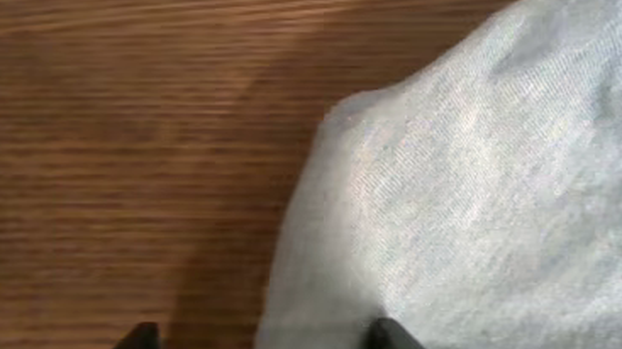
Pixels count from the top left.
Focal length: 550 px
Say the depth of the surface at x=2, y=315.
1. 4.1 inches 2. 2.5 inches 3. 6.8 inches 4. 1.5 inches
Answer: 1
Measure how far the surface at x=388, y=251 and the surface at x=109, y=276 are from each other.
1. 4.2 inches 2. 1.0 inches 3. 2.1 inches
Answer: 3
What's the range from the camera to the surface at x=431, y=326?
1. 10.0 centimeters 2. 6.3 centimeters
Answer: 1
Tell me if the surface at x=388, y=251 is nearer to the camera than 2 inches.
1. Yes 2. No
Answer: 2
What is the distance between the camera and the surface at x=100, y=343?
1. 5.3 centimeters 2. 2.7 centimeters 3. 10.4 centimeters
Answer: 3
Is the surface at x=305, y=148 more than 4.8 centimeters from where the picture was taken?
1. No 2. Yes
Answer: 2
